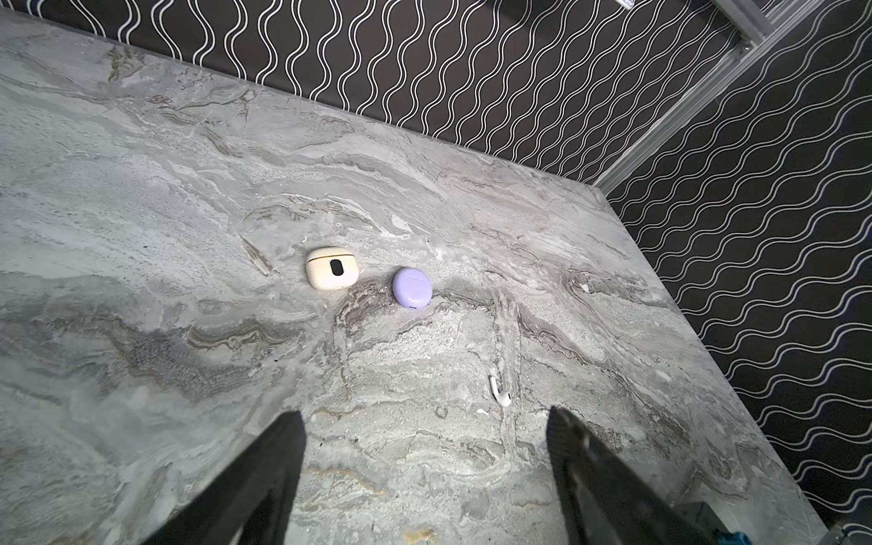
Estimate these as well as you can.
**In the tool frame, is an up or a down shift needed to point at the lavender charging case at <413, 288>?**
down

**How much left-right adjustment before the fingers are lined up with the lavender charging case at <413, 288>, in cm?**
1.4 left

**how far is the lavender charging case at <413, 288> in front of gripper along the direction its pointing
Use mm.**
246

